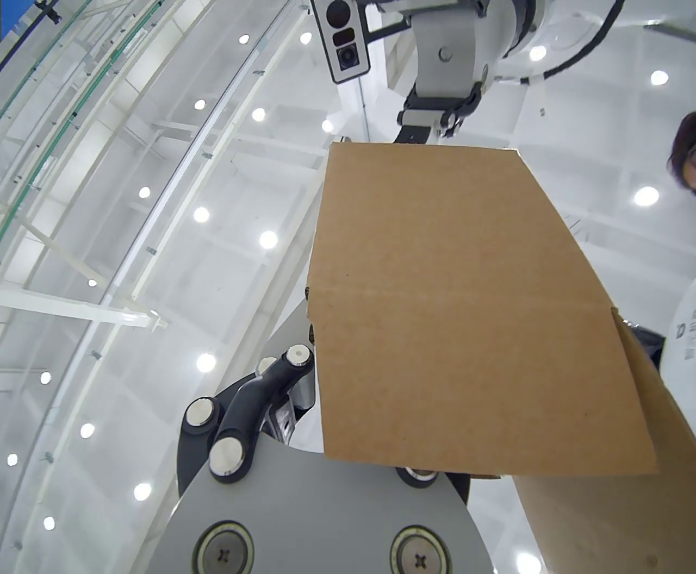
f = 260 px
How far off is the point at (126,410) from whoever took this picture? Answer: 11 feet
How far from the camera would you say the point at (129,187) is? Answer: 13 feet
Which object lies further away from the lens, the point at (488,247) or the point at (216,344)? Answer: The point at (216,344)
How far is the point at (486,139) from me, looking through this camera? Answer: 11 feet
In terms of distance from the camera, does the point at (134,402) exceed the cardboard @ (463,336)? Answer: Yes
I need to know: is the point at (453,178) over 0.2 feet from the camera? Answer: Yes
